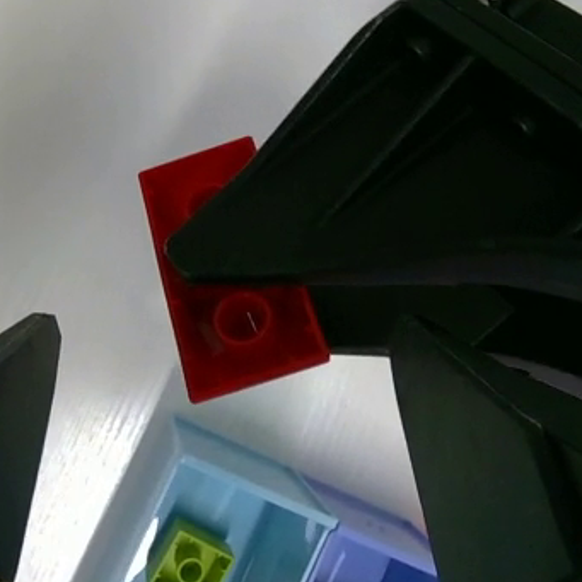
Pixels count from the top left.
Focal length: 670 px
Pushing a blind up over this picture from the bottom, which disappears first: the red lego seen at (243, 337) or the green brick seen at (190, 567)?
The green brick.
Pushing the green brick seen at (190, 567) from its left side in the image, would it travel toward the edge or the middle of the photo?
The middle.
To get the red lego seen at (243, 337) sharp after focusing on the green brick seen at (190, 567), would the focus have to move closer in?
Yes.
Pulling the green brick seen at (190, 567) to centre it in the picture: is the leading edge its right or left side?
Right.
